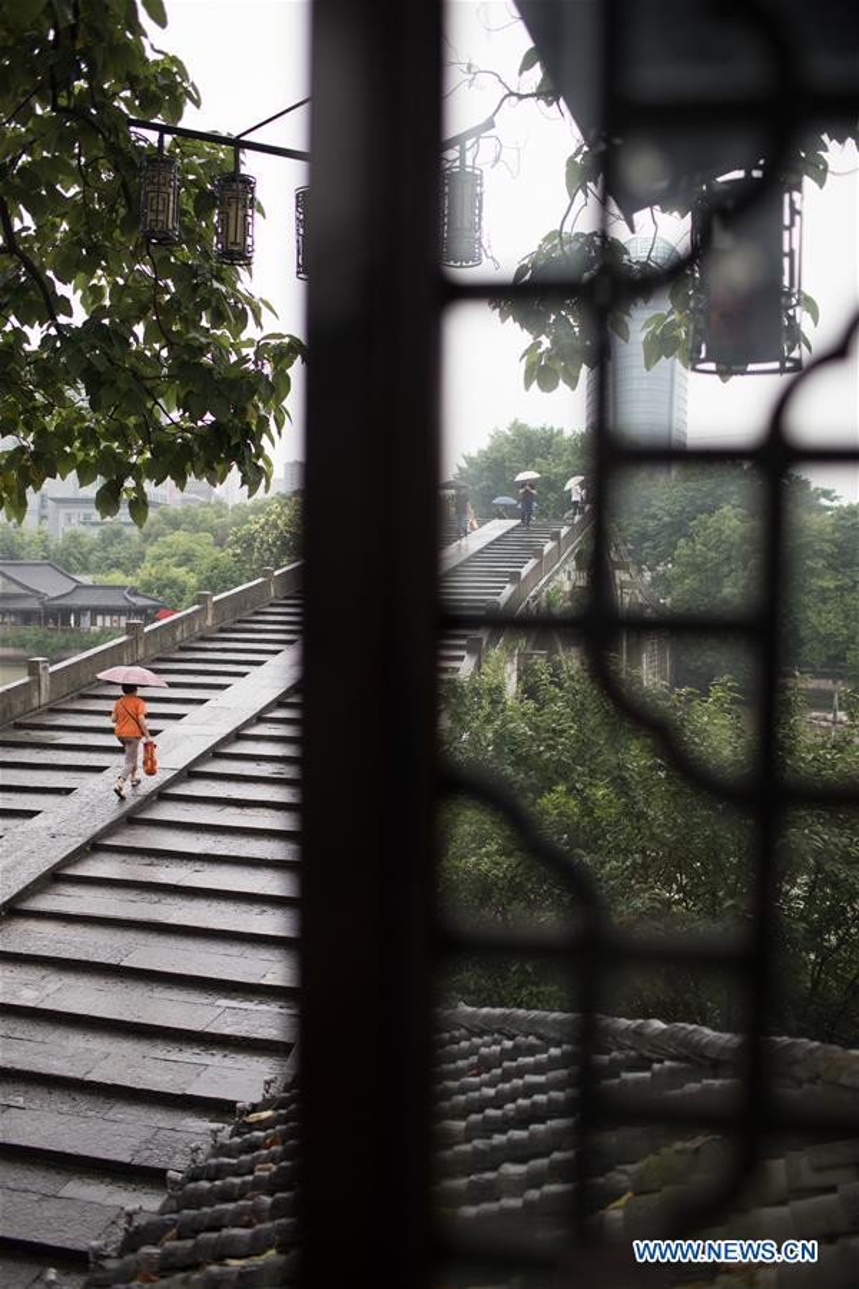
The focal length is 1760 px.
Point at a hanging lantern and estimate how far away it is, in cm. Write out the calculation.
Location: (748, 279)
Edges: (746, 373), (749, 172)
Apparent size = sqrt((749 - 746)^2 + (373 - 172)^2) = 201 px
Physical size ≈ 43.1 cm
Distance = focal length * physical size / apparent size = 1760 * 43.1 / 201 = 377.4 cm
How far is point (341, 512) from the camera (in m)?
3.50
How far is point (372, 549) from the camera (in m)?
3.51
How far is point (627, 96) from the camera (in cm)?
371.1
